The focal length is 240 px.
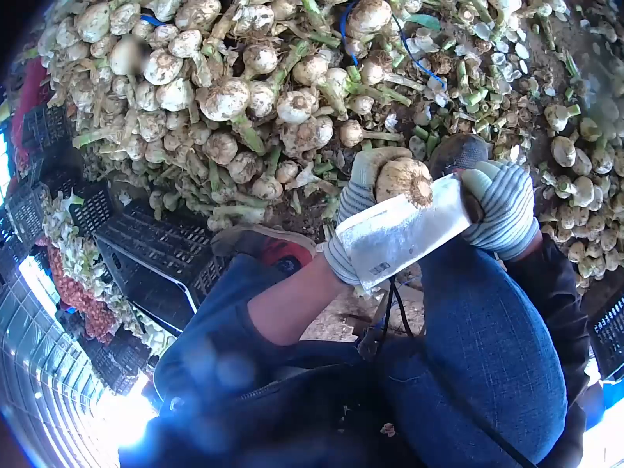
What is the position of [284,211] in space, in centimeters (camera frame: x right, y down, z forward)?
(-6.7, -5.6, 58.5)

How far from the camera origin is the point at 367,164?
0.609 ft

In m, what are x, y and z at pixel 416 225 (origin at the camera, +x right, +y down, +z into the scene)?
(0.081, -0.007, 0.175)

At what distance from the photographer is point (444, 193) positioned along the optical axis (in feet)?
0.60

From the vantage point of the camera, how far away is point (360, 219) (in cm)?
16.5

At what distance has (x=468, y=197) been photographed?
190 mm

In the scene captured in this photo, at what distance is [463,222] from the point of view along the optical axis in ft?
0.62

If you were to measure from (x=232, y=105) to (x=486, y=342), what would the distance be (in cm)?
35.2

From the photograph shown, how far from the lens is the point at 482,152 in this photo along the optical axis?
0.29 m

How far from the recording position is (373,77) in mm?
309

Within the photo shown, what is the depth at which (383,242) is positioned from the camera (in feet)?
0.55

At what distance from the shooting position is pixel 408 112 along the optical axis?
14.17 inches

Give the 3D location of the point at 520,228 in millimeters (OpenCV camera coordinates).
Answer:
(209, -8, 174)

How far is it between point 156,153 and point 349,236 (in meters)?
0.43

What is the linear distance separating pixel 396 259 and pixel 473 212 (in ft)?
0.32
